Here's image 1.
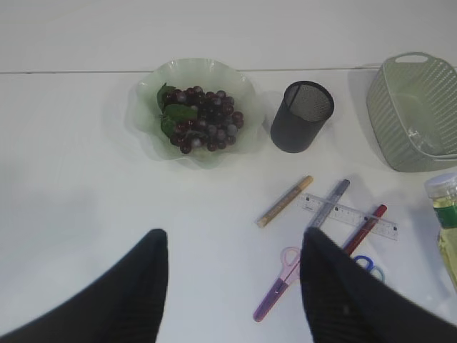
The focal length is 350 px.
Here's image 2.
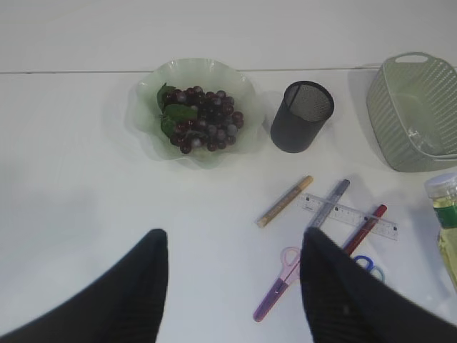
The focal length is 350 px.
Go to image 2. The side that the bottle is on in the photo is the right.
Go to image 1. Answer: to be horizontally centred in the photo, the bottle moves left.
